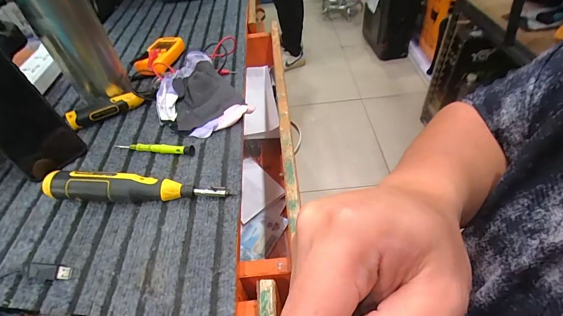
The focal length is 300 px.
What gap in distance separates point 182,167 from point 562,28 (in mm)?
1118

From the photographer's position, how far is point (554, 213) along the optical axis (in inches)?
8.31

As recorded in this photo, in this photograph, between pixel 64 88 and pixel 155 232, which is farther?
pixel 64 88

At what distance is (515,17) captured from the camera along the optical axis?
0.834m

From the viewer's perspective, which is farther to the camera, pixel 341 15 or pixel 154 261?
pixel 341 15

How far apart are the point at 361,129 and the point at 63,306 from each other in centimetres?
149.1

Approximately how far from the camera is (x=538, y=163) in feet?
0.758

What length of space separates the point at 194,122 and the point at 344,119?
1299 millimetres

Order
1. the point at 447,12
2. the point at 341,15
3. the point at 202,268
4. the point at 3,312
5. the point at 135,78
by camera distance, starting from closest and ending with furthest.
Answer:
the point at 3,312, the point at 202,268, the point at 135,78, the point at 447,12, the point at 341,15

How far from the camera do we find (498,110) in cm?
29.1

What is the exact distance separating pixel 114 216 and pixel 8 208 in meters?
0.156

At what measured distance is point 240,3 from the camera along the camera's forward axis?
880mm

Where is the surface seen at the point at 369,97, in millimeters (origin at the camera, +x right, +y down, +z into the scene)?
(489, -338, 1703)

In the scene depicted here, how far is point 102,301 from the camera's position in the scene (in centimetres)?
30.3

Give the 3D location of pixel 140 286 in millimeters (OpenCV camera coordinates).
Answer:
(-144, 131, 311)

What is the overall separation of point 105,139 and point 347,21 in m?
2.358

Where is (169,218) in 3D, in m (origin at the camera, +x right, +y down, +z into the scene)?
(-0.134, 0.073, 0.364)

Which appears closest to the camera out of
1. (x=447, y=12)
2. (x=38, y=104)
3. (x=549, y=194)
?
(x=549, y=194)

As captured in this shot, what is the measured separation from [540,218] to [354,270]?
0.180m

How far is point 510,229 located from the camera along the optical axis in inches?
9.33

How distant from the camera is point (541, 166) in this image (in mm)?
230

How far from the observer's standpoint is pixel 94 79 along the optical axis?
1.659ft

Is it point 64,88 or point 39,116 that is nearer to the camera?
point 39,116
